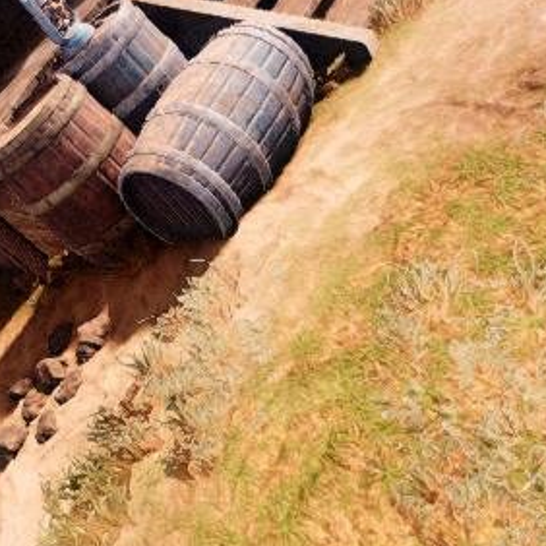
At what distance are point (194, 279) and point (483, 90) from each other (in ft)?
4.42

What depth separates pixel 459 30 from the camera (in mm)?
3109

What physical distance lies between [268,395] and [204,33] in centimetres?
263

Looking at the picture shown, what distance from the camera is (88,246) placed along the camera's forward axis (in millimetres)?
3297

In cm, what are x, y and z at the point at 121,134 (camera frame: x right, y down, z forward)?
(-81, -71, 322)

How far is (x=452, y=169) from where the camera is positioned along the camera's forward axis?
2.34m

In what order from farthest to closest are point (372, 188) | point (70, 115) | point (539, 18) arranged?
point (70, 115)
point (539, 18)
point (372, 188)

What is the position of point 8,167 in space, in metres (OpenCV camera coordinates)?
(-1.33, -0.52, 2.99)

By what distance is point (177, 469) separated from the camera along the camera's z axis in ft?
6.37

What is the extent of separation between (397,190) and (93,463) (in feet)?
5.14

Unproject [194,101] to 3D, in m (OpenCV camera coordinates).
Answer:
(-0.38, -0.77, 2.88)

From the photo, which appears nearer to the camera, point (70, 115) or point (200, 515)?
point (200, 515)

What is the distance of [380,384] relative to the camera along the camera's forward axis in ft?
5.98

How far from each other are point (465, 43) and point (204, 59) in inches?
46.4

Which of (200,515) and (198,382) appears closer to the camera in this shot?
(200,515)

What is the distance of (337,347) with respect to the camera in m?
1.99

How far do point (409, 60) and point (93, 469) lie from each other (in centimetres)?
241

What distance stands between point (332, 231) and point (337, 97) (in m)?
1.25

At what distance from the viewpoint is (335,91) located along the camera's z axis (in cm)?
346

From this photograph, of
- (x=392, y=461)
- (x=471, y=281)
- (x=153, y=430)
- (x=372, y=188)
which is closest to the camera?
(x=392, y=461)

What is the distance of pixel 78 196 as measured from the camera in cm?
309

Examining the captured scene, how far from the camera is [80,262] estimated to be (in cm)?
385
